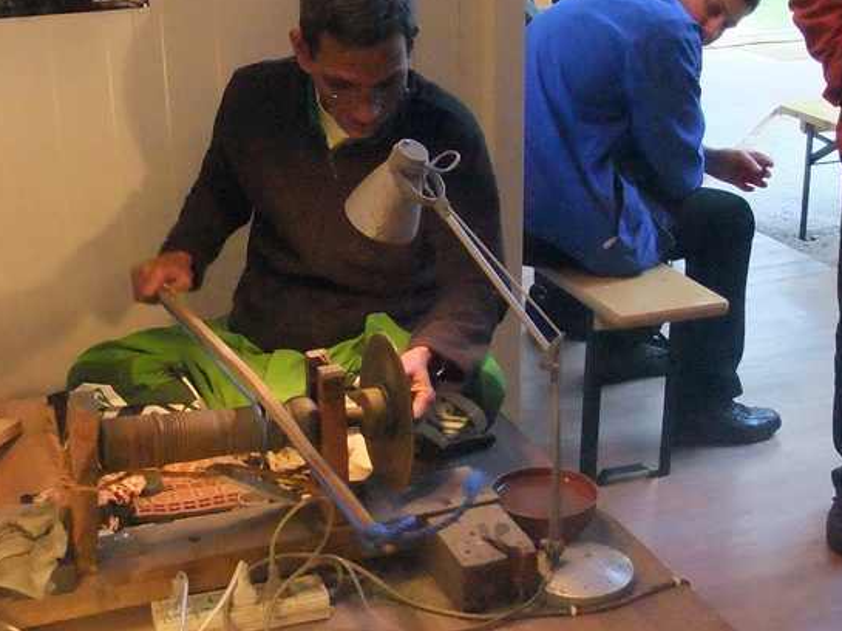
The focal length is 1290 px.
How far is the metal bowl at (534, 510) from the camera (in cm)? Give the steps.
Edge pixels: (493, 489), (597, 489)
Actual size ≈ 13.8 cm
Size in the image = 597 - 493 = 104 px
Distance from the camera = focal length · actual size / size in the image = 1290 · 13.8 / 104 = 171.2 cm
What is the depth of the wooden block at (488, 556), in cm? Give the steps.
Edge pixels: (464, 515), (526, 600)
Actual size ≈ 12.7 cm
Size in the image = √((526 - 464)² + (600 - 515)²) = 105 px
Distance from the camera = focal length · actual size / size in the image = 1290 · 12.7 / 105 = 156.0 cm
